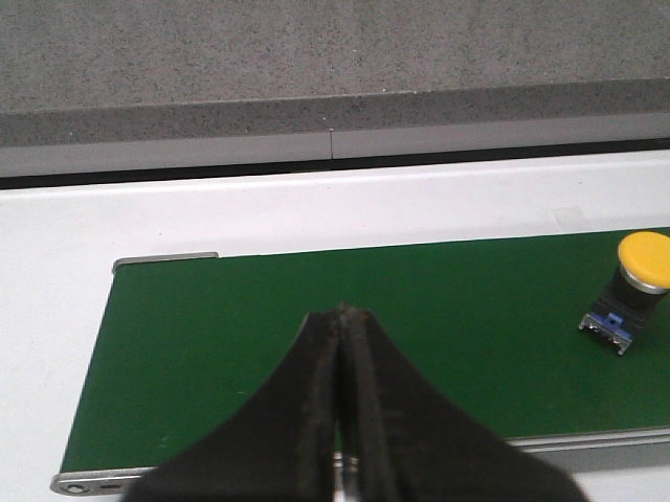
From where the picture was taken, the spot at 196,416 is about 12.1 in away.
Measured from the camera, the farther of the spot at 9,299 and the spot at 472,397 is the spot at 9,299.
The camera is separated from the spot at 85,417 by 12.2 in.
